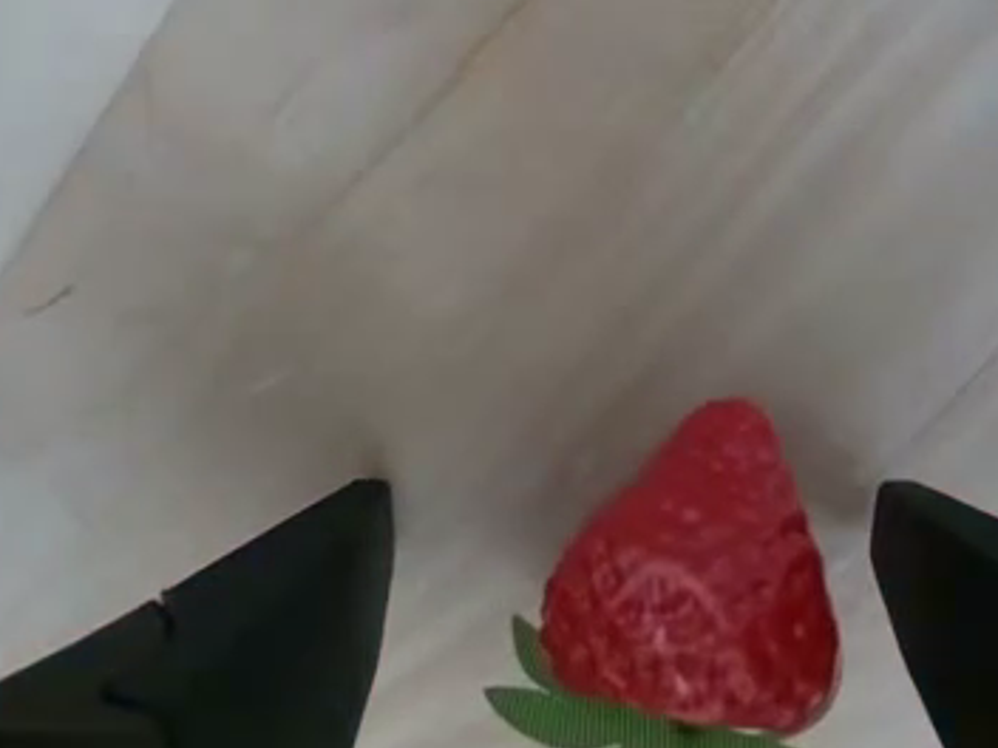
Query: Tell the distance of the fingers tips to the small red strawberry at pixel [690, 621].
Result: It's 19 millimeters.
